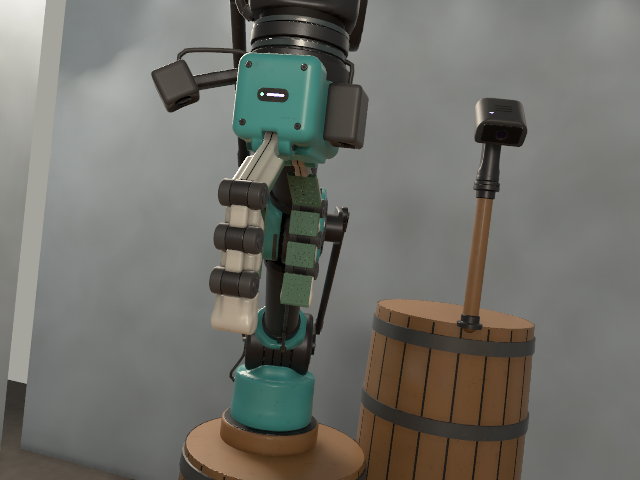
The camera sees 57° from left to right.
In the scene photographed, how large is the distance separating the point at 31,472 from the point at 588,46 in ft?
9.04

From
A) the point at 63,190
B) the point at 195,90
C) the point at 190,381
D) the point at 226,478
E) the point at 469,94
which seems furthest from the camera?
the point at 63,190

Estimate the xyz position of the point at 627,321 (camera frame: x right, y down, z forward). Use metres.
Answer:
(1.042, 0.276, 1.988)

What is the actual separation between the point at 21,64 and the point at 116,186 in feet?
2.00

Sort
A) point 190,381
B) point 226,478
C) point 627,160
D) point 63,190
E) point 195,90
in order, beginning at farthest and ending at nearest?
point 63,190 → point 190,381 → point 627,160 → point 226,478 → point 195,90

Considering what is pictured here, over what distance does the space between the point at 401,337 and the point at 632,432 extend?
1235 mm

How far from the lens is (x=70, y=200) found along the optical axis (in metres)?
2.63

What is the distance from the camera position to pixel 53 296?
2.66m

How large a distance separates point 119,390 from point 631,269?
2087 mm

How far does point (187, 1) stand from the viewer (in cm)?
247.2

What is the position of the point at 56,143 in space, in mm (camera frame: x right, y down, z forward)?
(-1194, -437, 2658)

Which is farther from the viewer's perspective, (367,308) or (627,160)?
(367,308)

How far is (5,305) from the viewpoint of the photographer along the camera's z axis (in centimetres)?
224.1

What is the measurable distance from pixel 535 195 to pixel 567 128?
0.25m

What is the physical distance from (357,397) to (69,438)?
1.35 m

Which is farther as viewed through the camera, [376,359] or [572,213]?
[572,213]

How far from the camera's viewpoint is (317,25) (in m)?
0.35

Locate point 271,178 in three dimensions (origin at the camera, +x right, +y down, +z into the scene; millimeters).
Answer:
(-27, -34, 324)

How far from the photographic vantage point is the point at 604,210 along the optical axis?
2.01 m

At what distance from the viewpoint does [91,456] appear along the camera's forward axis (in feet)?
8.52

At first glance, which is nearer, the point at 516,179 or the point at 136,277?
the point at 516,179

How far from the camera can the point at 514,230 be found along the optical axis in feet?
6.87

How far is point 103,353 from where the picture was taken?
2581 millimetres
